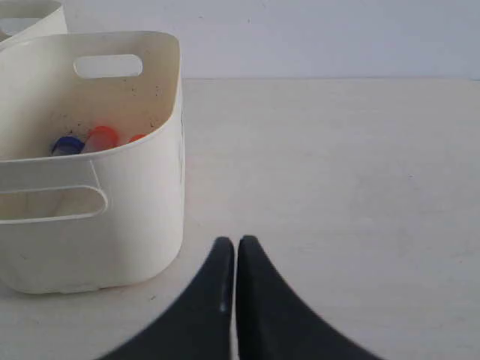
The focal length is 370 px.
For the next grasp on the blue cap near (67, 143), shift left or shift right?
left

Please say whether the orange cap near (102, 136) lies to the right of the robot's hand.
no

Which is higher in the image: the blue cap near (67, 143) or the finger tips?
the blue cap near (67, 143)

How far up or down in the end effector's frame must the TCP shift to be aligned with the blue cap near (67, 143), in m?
0.06 down

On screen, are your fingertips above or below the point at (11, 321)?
above

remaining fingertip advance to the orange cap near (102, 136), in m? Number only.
0.35

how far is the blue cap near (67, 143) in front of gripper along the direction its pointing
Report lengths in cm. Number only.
33

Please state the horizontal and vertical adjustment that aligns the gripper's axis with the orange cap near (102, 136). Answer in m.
0.17 left, 0.06 down

